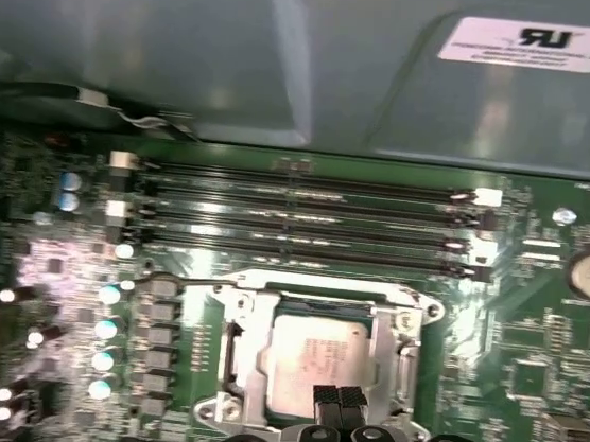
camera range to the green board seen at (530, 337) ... 178 mm
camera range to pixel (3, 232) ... 191 mm
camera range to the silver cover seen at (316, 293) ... 182 mm
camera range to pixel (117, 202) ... 170 mm
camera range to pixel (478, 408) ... 179 mm
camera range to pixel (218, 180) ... 186 mm
